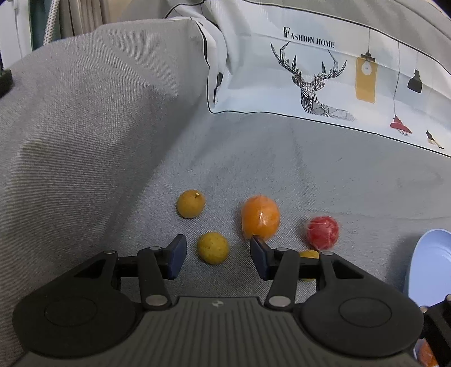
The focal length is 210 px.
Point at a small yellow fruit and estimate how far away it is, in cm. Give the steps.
Location: (212, 245)
Opposite edges: (197, 248), (229, 248)
Size in the image = 229 - 197 = 32 px
Real size ≈ 2.6 cm
Distance = focal length * real size / size in the image = 210 * 2.6 / 32 = 17.1 cm
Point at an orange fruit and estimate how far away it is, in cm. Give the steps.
Location: (260, 216)
Opposite edges: (241, 217), (279, 217)
Size in the image = 279 - 241 = 38 px
Real size ≈ 3.4 cm
Distance = focal length * real size / size in the image = 210 * 3.4 / 38 = 18.8 cm
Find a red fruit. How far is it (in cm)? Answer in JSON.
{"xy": [323, 229], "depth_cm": 17.0}
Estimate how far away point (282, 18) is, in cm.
33.9
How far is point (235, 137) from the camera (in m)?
0.307
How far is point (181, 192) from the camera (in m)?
0.228
